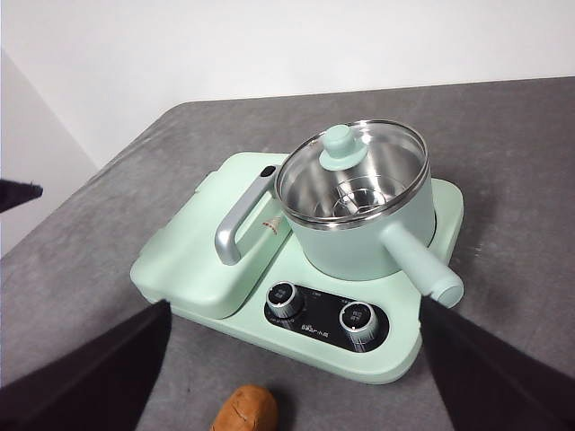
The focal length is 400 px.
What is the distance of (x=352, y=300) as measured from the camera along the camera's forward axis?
1.310 ft

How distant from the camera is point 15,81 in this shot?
1.305m

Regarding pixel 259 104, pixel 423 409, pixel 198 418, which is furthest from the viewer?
pixel 259 104

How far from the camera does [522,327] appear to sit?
15.16 inches

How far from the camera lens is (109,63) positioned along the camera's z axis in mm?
1101

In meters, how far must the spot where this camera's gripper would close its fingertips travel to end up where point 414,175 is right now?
0.293

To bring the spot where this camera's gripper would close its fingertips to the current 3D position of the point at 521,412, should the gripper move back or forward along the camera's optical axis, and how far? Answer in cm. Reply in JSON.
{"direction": "back", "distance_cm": 4.8}

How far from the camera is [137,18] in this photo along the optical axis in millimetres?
940

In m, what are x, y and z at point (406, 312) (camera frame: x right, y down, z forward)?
(0.103, 0.091, 0.374)

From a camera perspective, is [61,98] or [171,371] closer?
[171,371]

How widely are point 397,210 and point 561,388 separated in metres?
0.290

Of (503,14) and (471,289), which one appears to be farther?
(503,14)

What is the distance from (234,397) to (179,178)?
0.509m

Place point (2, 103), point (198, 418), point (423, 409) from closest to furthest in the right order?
point (423, 409)
point (198, 418)
point (2, 103)

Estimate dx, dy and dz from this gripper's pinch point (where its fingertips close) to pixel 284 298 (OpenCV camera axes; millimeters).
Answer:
(-12, 56, 286)

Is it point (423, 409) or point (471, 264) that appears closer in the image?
point (423, 409)

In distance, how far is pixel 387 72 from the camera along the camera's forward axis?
768mm

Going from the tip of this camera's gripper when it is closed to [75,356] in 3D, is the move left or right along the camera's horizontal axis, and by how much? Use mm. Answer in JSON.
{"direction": "left", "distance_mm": 48}

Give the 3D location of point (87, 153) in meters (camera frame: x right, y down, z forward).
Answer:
(-0.775, -0.226, 1.524)

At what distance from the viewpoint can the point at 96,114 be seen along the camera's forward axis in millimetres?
1315

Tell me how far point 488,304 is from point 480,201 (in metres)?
0.151

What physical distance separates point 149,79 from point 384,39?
0.646 metres

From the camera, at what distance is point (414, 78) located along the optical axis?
2.471 ft

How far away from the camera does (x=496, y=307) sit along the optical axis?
0.407m

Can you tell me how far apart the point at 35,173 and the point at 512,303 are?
1.506m

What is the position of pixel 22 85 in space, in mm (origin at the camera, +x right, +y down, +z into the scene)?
(-891, -422, 1330)

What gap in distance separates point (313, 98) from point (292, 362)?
59.0cm
